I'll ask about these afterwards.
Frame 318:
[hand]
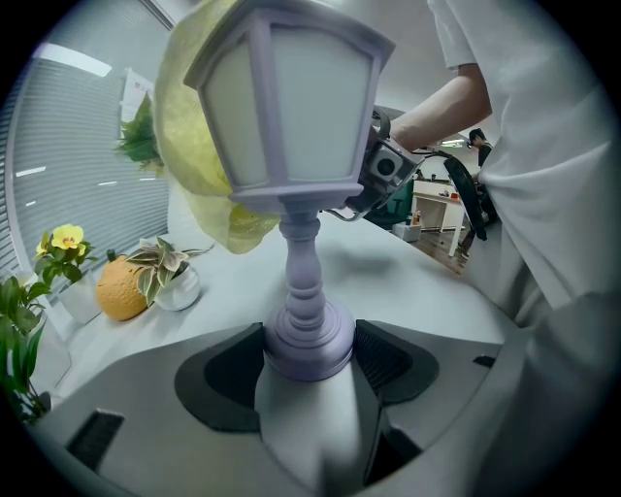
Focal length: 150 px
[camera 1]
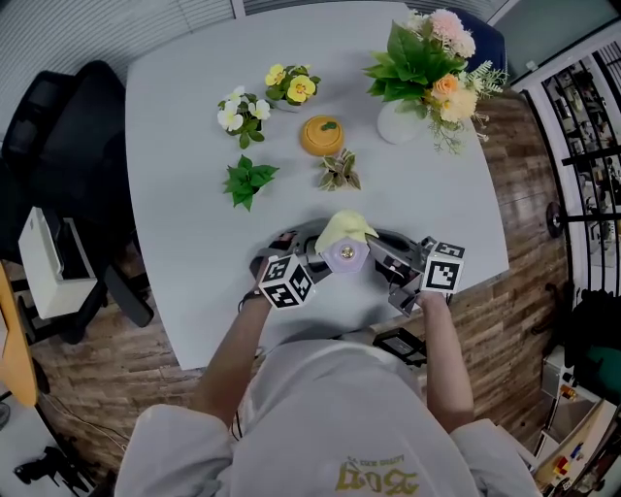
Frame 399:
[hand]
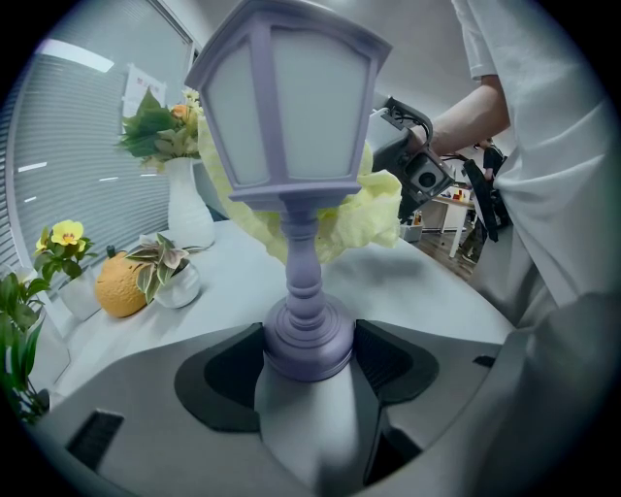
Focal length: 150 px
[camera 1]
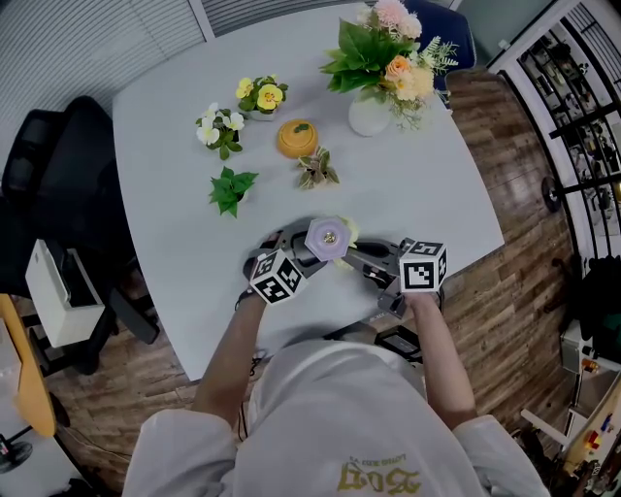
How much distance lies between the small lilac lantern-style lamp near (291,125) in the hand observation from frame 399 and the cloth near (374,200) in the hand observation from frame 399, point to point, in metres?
roughly 0.063 m
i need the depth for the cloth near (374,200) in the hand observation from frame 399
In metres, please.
roughly 0.078 m
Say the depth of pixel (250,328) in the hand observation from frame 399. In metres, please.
roughly 0.076 m
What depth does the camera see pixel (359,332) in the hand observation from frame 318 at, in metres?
roughly 0.095 m
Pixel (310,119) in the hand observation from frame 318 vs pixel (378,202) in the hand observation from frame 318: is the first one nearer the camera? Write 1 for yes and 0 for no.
1
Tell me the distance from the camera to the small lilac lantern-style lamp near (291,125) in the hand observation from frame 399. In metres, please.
roughly 0.031 m
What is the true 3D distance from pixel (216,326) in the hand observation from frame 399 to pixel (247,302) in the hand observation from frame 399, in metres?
roughly 0.042 m
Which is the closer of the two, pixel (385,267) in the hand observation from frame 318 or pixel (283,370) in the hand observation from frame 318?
pixel (283,370) in the hand observation from frame 318
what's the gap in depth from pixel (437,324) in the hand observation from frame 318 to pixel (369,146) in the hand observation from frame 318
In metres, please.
roughly 0.033 m
